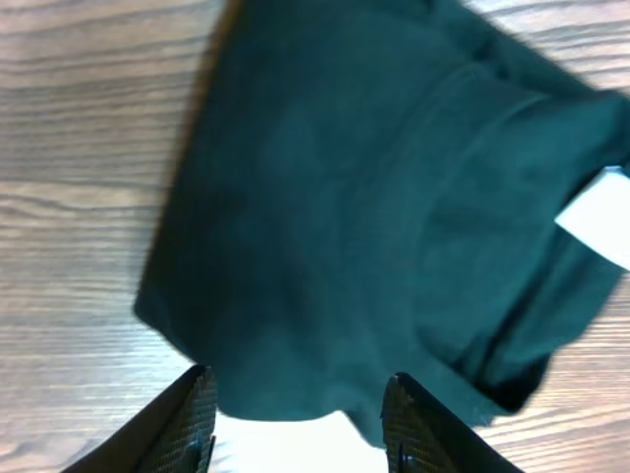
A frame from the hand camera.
range to point (205, 444) ... 0.091 m
point (579, 247) depth (from camera) ... 0.233 m
farthest of point (66, 312) and point (85, 57) ... point (66, 312)
estimated 3D distance, point (579, 247) to point (85, 57) ... 0.258 m
point (101, 263) distance to camera ... 0.211 m
line length point (205, 444) to point (66, 312) ... 0.166 m
real distance point (101, 263) to point (169, 146) ... 0.070 m
